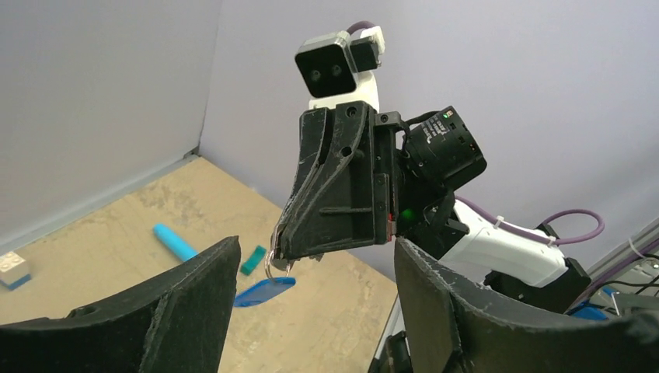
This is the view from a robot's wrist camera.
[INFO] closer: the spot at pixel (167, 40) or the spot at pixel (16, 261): The spot at pixel (16, 261)
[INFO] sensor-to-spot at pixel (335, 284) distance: 85.0 cm
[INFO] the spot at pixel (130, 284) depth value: 66.4 cm
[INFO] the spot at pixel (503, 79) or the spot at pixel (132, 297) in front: The spot at pixel (132, 297)
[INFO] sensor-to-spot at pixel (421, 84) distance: 69.8 cm
